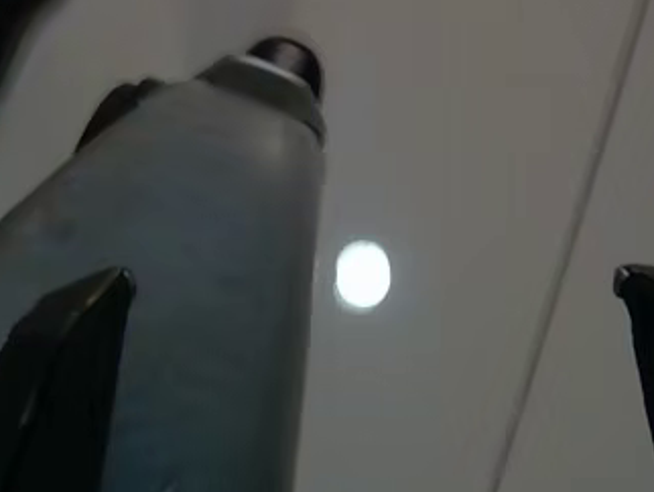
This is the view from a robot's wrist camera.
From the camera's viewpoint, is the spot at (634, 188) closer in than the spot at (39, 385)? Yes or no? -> no
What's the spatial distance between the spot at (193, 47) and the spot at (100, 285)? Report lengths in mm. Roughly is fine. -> 543 millimetres
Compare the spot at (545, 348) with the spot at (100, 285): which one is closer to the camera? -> the spot at (100, 285)
